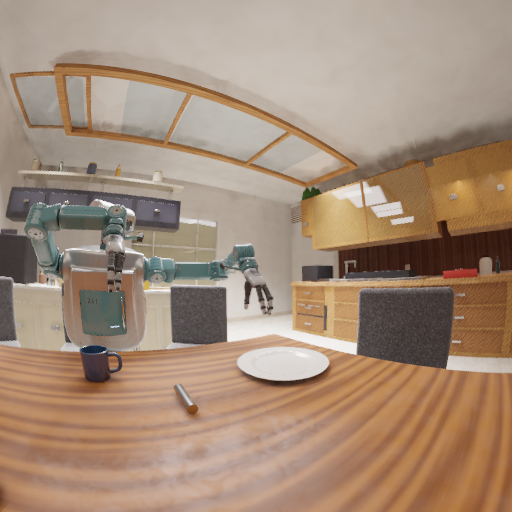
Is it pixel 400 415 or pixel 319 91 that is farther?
pixel 319 91

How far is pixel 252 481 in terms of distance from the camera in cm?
17.7

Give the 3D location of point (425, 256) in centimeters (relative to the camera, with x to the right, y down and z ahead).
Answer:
(302.4, 0.9, 311.1)

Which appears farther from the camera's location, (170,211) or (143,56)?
(170,211)

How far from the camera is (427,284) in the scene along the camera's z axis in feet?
6.744

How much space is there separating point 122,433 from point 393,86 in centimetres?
321.4

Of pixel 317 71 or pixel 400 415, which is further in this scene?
pixel 317 71

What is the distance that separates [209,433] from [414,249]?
4.263 meters

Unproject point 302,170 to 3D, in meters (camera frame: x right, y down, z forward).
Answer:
(0.929, -1.709, 4.103)

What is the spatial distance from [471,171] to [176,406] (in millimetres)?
3611

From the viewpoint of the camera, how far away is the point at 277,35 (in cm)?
125.8

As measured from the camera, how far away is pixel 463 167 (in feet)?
6.006

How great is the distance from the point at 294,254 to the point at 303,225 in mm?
1740

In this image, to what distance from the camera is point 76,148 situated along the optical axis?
255.2 centimetres

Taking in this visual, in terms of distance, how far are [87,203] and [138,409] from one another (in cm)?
272.4

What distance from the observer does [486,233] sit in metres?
2.125

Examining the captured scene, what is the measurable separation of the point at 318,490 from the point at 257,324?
15.078 ft

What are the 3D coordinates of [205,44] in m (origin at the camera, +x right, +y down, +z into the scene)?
(-0.471, -1.974, 1.334)

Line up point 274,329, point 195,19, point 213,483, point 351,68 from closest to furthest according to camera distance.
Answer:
point 213,483
point 195,19
point 351,68
point 274,329

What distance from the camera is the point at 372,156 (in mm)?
3300

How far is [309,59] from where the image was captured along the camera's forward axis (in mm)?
1526

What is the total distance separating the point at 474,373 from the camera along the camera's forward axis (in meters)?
0.301

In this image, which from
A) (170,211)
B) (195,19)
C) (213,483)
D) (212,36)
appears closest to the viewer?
(213,483)
